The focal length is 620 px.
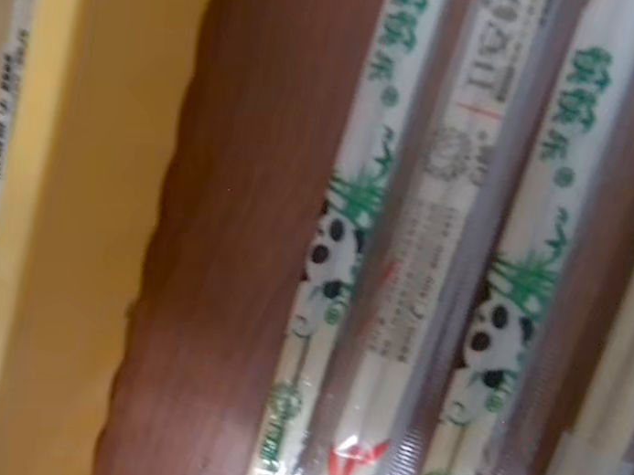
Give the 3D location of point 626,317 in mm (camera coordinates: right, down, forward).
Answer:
(58, 15, 120)

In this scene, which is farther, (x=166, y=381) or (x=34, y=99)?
(x=166, y=381)

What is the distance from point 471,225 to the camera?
0.414 feet

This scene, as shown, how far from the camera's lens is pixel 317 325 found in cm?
13.3

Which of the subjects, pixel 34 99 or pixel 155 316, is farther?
pixel 155 316

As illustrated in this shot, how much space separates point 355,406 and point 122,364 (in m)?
0.059

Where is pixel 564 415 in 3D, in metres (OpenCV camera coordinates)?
(0.050, 0.034, 0.124)

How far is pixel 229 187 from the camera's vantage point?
13.9 centimetres

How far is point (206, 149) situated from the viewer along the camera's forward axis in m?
0.140

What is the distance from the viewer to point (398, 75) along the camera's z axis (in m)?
0.128

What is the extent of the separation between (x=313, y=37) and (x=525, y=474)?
3.74 inches

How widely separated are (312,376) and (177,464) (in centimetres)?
4.3

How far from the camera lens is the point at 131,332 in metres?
0.146

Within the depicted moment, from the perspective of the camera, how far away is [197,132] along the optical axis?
0.140 m

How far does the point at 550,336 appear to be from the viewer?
4.90 inches

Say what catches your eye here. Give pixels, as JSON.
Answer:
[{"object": "tray wall", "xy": [48, 252]}]

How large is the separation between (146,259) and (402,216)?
60 millimetres

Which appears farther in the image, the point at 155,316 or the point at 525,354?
the point at 155,316
